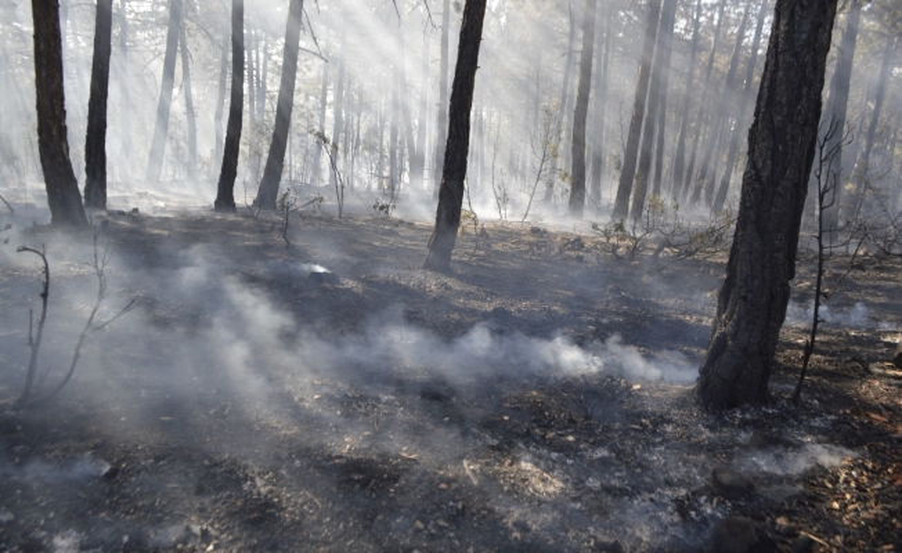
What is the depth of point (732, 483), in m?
2.52
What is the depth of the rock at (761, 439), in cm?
291.2
